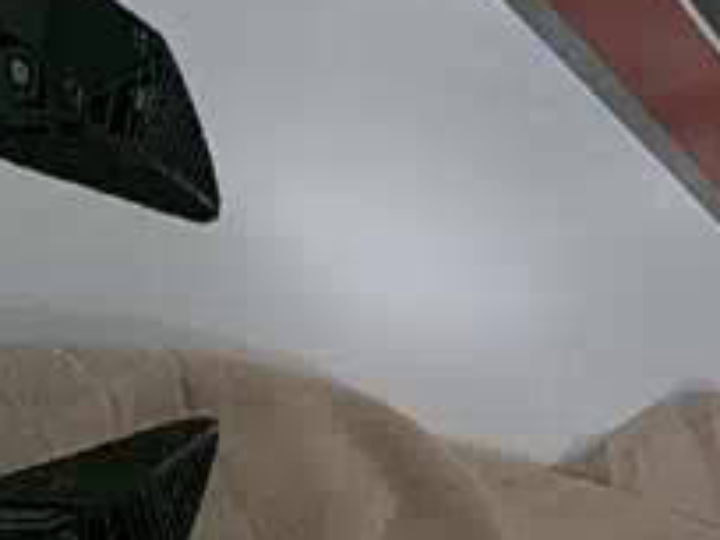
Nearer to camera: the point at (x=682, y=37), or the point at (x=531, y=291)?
The point at (x=531, y=291)
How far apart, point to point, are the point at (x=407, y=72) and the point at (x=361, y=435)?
23.6 cm
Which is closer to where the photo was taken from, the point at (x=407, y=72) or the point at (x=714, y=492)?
The point at (x=407, y=72)
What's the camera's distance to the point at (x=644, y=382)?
53.5 cm
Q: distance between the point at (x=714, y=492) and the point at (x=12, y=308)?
48.4 cm
